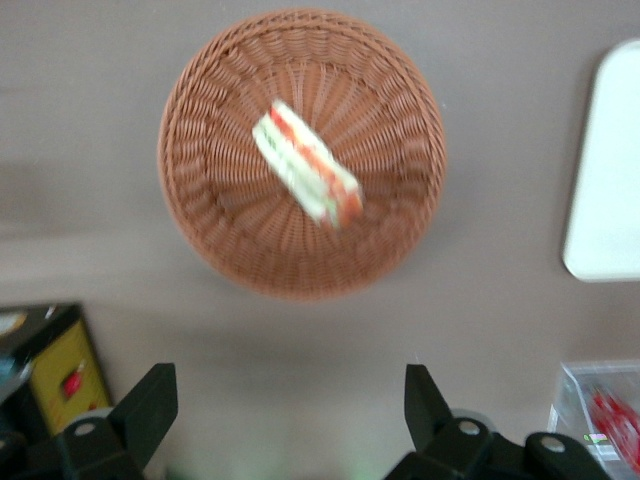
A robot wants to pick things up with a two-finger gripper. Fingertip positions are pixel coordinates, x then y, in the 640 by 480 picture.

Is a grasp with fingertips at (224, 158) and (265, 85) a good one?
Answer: No

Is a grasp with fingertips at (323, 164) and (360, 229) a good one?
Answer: No

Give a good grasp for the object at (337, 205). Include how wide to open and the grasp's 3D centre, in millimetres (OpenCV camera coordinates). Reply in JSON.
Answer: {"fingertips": [[297, 216], [360, 163]], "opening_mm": 75, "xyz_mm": [5, -50, 353]}

